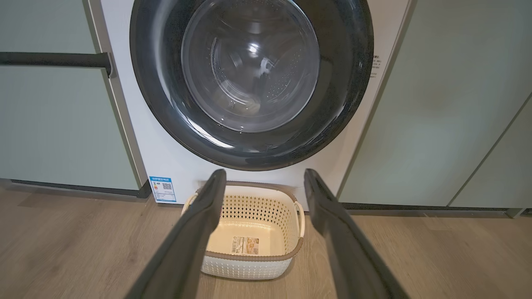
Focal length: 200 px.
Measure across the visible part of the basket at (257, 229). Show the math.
True size ≈ 25.1 cm
Edges: (246, 279), (268, 184)
Size in the image = √((268 − 246)² + (279 − 184)²) = 98 px
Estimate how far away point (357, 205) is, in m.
0.702
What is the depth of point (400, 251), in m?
0.634
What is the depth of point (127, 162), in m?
0.592
